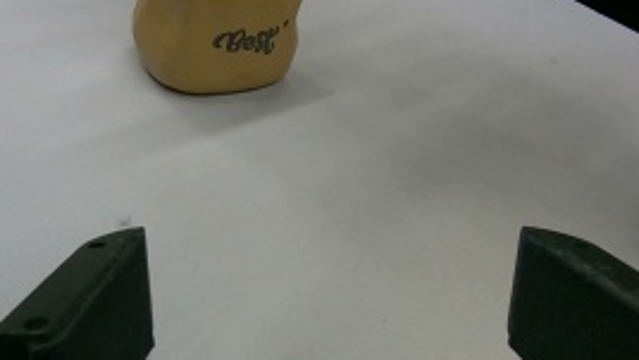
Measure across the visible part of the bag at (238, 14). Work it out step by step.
True size ≈ 7.8 cm
Edges: (134, 14), (296, 14)
Apparent size = 296 - 134 = 162 px
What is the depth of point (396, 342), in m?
0.18
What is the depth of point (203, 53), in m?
0.24
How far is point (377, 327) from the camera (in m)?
0.19
